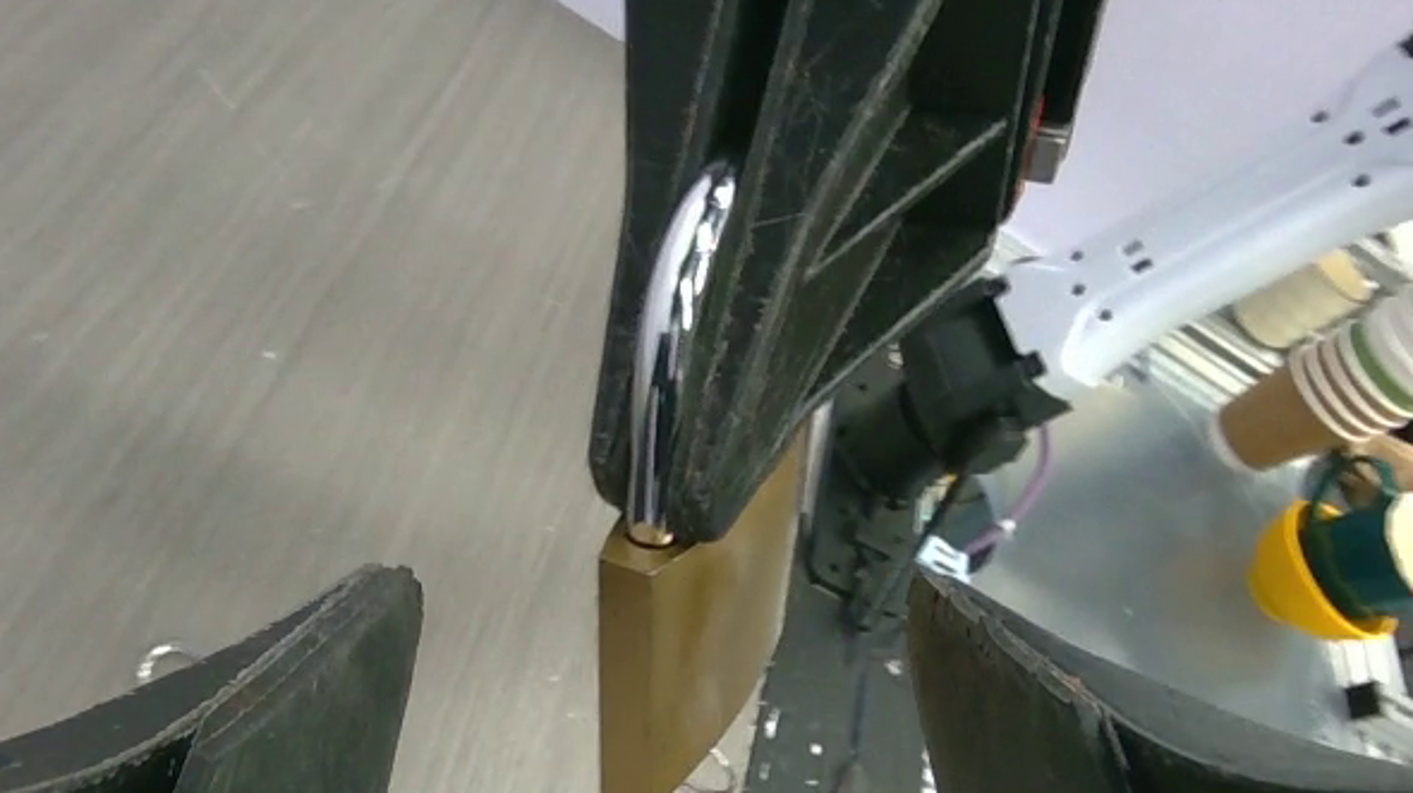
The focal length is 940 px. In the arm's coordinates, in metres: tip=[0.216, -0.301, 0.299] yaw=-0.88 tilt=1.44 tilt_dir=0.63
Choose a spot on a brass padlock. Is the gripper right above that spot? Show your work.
Brass padlock: at (695, 636)
Where the gripper would land: (661, 582)
Error right in the picture ≈ 0.003 m
Error up in the picture ≈ -0.010 m
Picture right, in the arm's axes = (cos(yaw), sin(yaw)) = (cos(-0.88), sin(-0.88)) = (0.637, -0.771)
Picture up, in the arm's axes = (-sin(yaw), cos(yaw)) = (0.771, 0.637)
Move = error right × picture right + error up × picture up = 0.003 × (0.637, -0.771) + (-0.010) × (0.771, 0.637) = (-0.006, -0.009) m
Goal = tip + move = (0.216, -0.301) + (-0.006, -0.009) = (0.210, -0.310) m
Length of the move = √((-0.006)² + (-0.009)²) = 0.011 m
Lined up (within 0.02 m)? 0.011 < 0.02, so yes
